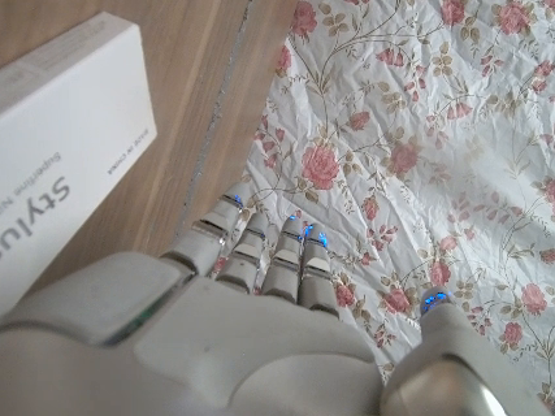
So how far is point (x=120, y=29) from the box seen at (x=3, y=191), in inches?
They're about 3.0 inches apart.
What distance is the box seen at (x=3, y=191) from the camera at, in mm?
I'd estimate 105 millimetres.
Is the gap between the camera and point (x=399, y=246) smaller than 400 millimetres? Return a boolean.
false
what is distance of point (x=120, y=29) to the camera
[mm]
It's about 138 millimetres away.
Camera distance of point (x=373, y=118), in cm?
I'd estimate 57.5 centimetres.
